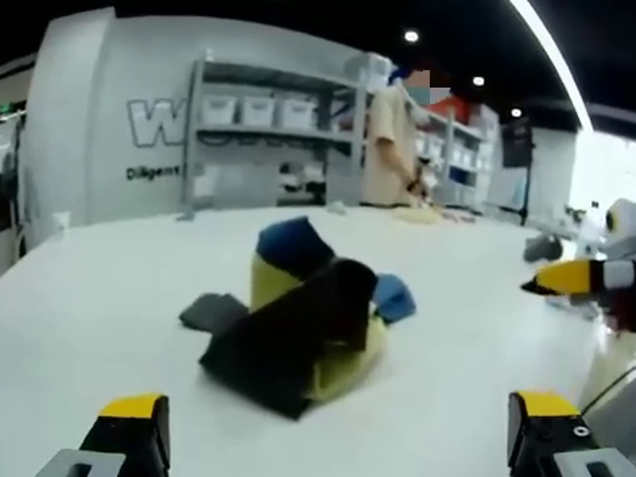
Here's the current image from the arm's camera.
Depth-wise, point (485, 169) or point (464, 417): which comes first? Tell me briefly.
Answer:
Point (464, 417), I think.
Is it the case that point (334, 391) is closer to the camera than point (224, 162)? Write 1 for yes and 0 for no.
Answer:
1
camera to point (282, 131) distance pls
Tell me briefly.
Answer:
Around 88.4in.
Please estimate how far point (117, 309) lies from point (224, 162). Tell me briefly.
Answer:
The distance is about 101.8in.
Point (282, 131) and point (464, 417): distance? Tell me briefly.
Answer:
I get 92.4in.
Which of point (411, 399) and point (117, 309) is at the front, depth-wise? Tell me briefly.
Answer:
Closer: point (411, 399)
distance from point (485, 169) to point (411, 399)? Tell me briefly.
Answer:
Roughly 206.2in.
